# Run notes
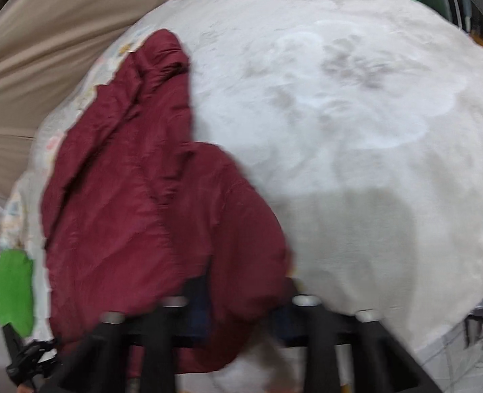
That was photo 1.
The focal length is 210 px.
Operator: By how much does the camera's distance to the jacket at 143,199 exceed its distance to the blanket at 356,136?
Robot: 6.2 cm.
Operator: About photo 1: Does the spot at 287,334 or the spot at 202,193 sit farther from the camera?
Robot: The spot at 202,193.
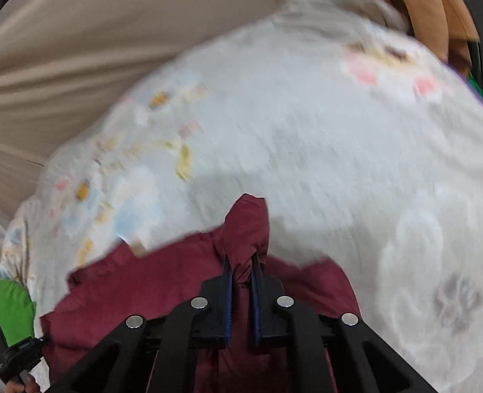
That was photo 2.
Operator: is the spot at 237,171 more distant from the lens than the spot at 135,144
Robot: Nope.
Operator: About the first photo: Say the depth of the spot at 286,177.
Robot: 14.2 cm.
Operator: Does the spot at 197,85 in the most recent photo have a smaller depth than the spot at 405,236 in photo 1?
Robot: Nope.
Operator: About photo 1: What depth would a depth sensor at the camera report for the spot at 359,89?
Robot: 13.6 cm.
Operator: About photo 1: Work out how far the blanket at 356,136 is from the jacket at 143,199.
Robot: 19.3 cm.
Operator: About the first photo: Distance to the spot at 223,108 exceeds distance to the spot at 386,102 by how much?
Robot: 7.3 cm.
